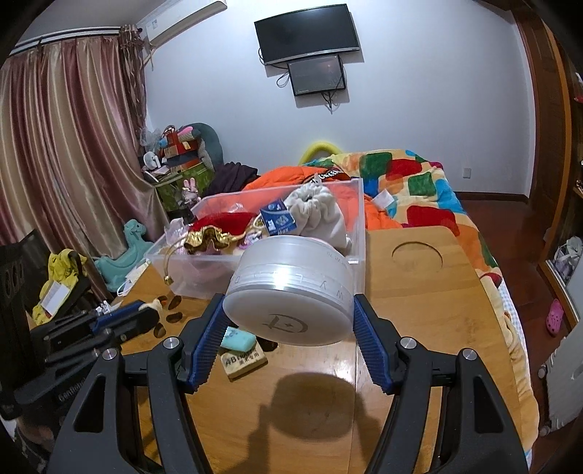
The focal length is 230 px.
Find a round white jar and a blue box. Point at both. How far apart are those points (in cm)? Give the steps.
Round white jar: at (292, 292), depth ≈ 8.3 cm
Blue box: at (279, 218), depth ≈ 21.5 cm
Difference across the image ≈ 4.3 cm
Depth difference = 21.5 − 8.3 = 13.2 cm
Distance = √(difference across the image² + depth difference²) = √(4.3² + 13.2²) = 13.9 cm
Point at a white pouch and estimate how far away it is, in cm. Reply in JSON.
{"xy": [317, 211], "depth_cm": 23.5}
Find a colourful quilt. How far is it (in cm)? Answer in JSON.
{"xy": [408, 182], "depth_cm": 67.1}
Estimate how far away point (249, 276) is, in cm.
9.1
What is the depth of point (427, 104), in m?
1.23
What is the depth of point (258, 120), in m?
1.64
